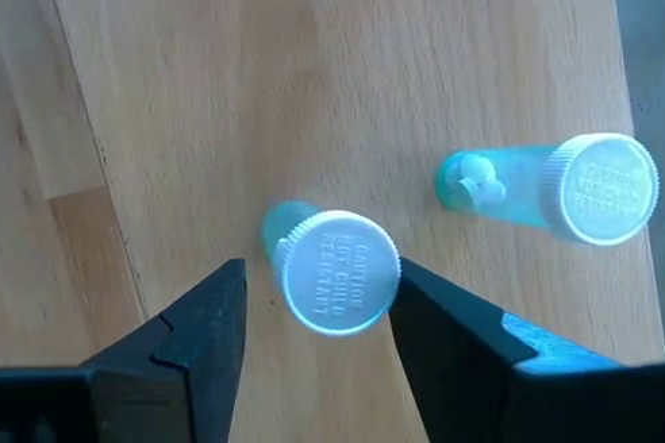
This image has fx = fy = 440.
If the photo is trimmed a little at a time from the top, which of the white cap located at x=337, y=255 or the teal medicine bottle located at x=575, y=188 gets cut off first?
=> The teal medicine bottle.
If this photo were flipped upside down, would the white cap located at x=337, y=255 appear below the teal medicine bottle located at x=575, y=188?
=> No.
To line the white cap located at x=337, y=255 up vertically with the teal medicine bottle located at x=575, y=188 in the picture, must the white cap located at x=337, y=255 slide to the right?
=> Yes.
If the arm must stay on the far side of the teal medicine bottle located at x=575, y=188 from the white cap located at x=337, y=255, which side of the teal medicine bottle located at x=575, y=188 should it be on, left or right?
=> Right.
